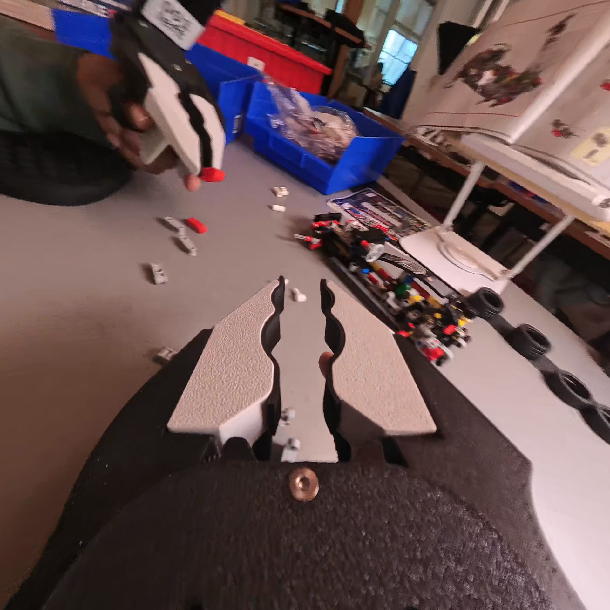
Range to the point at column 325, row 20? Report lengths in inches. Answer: 96.8 inches
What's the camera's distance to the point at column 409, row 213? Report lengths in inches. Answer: 21.9 inches
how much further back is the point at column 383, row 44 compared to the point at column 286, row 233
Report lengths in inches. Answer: 168.1 inches
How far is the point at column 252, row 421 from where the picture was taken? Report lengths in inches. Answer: 2.7 inches
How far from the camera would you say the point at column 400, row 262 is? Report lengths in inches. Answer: 11.0 inches
